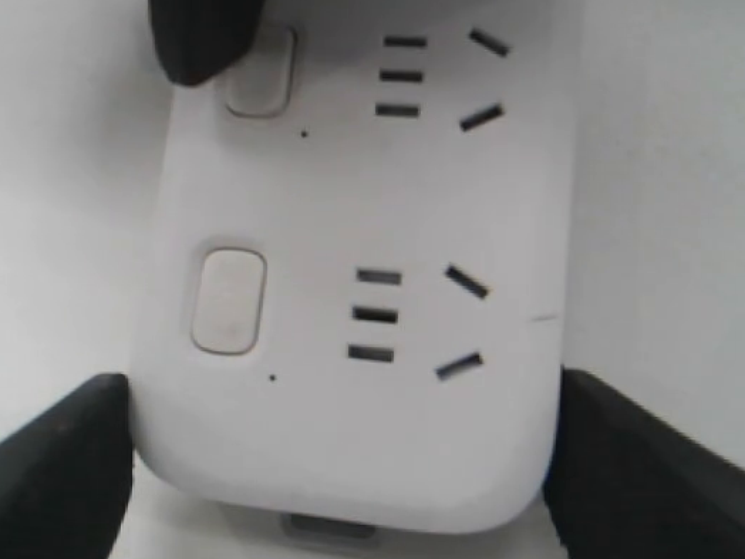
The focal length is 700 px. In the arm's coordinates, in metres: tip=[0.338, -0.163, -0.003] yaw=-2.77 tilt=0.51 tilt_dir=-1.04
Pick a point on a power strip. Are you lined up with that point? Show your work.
Power strip: at (353, 411)
Spot straight below the gripper: (344, 451)
Offset right in the image ≈ 0.002 m
Offset up in the image ≈ 0.008 m
Image right, in the arm's axes = (cos(yaw), sin(yaw)) = (cos(-2.77), sin(-2.77)) = (-0.932, -0.363)
Image up, in the arm's axes = (-sin(yaw), cos(yaw)) = (0.363, -0.932)
Move = offset right * image right + offset up * image up = 0.002 * (-0.932, -0.363) + 0.008 * (0.363, -0.932) = (0.001, -0.008) m
Target = tip + move = (0.338, -0.163) + (0.001, -0.008) = (0.339, -0.171) m
Distance to move = sqrt(0.001^2 + (-0.008)^2) = 0.008 m
Lined up (within 0.02 m)? 0.008 < 0.02, so yes
